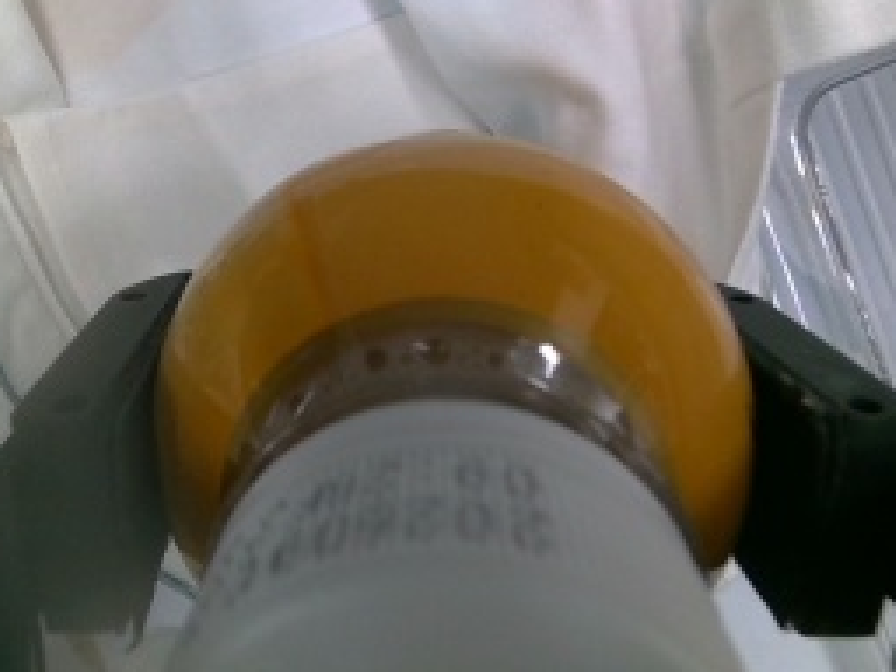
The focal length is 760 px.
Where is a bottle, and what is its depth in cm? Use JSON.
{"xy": [456, 393], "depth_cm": 6.7}
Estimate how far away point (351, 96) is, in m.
0.25
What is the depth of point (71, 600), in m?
0.07
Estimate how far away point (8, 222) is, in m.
0.21
